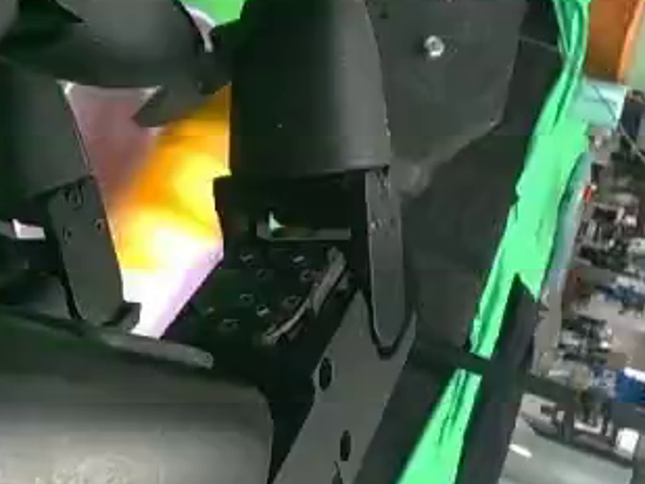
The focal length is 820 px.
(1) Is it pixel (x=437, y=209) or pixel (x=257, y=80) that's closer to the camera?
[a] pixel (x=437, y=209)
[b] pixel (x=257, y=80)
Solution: [b] pixel (x=257, y=80)
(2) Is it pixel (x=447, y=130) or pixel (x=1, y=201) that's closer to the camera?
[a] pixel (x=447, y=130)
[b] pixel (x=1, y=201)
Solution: [b] pixel (x=1, y=201)
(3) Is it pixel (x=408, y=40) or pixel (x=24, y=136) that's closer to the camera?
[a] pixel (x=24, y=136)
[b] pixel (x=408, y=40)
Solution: [a] pixel (x=24, y=136)
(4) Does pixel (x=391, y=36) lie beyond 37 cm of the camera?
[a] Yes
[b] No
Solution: [b] No
